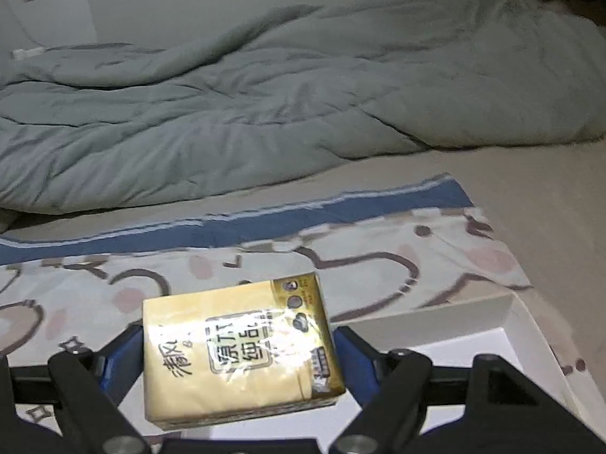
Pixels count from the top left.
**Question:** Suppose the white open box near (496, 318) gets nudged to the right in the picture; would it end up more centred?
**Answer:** no

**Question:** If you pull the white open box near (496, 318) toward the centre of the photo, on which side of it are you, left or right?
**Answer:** left

